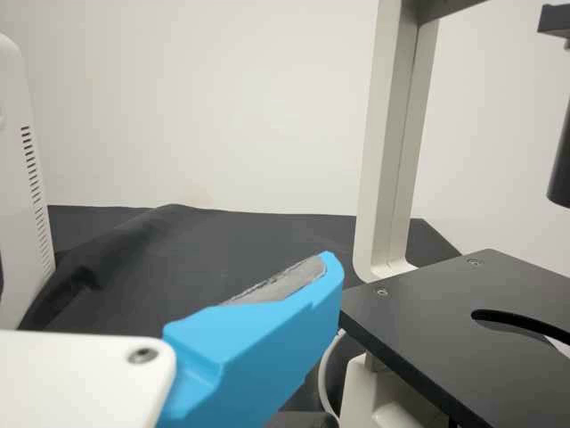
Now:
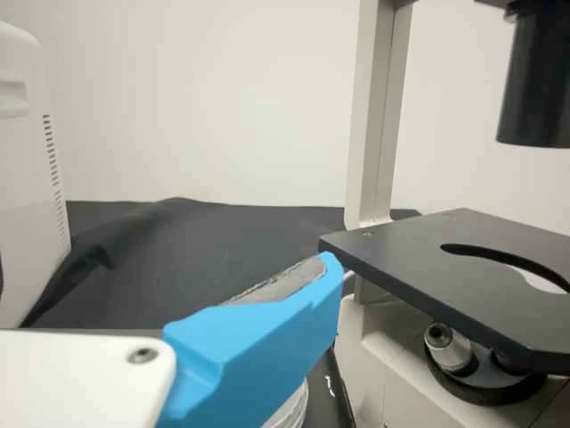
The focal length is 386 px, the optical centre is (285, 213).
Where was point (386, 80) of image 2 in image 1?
[405, 107]
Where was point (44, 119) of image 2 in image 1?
[23, 132]
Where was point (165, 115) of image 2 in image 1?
[162, 118]
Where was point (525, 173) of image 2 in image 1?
[539, 183]
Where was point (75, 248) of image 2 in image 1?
[60, 267]
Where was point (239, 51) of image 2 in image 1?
[239, 52]
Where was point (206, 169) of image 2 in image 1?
[204, 175]
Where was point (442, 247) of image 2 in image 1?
[472, 315]
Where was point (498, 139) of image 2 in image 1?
[549, 195]
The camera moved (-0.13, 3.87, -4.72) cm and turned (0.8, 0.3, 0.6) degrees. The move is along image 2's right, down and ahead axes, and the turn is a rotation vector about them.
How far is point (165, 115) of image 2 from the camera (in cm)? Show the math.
Match in image 1: (162, 118)
Lens distortion: small
Without the rotation = (162, 118) rotated by (-0.8, -0.3, -0.6) degrees = (159, 125)
Disparity in y = 125 - 115 = 10 px
Pixels from centre = 125 - 213 = -88 px
Depth = (focal length * move down - pixels from centre * move ahead) / disparity = (386 * 3.87 - (-88) * (-4.72)) / 10 = (1493.82 - 415.36) / 10 = 1078.46 / 10 = 107.8 cm
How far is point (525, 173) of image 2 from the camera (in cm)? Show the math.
Match in image 1: (539, 183)
Lens distortion: small
Without the rotation = (539, 183) rotated by (-0.8, -0.3, -0.6) degrees = (536, 186)
Disparity in y = 186 - 173 = 13 px
Pixels from centre = 186 - 213 = -27 px
Depth = (focal length * move down - pixels from centre * move ahead) / disparity = (386 * 3.87 - (-27) * (-4.72)) / 13 = (1493.82 - 127.44) / 13 = 1366.38 / 13 = 105.1 cm
